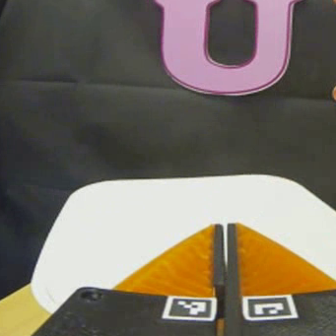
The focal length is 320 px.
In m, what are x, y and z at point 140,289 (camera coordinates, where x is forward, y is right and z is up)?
(0.100, -0.011, -0.048)

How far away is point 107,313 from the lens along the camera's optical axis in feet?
0.261

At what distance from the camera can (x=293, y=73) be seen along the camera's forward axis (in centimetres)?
53.3

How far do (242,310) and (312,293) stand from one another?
22 millimetres

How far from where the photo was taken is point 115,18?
0.634m

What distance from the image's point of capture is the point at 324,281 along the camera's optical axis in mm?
95

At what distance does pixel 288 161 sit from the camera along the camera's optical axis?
616mm

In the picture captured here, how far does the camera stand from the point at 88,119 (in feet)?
2.380

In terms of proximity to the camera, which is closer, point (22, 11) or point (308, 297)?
point (308, 297)

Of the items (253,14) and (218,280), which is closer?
(218,280)

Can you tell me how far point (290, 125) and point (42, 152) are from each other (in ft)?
2.028

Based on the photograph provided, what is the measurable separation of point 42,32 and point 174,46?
0.367m

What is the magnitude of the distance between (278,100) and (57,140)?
1.789 ft

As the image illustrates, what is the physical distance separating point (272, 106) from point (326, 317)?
1.873 feet

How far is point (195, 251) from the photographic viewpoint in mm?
127

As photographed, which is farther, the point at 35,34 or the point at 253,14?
the point at 35,34

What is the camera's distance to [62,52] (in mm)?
686

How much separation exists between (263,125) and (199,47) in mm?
227

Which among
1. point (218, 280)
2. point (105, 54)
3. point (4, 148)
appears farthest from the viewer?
point (4, 148)

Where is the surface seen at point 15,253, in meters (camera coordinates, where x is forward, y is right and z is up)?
(0.892, -0.499, -0.338)

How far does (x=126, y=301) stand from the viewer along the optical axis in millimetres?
86

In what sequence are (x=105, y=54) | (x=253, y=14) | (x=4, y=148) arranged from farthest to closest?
(x=4, y=148)
(x=105, y=54)
(x=253, y=14)

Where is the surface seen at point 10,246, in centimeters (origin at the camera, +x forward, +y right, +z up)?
(88.3, -50.9, -30.7)
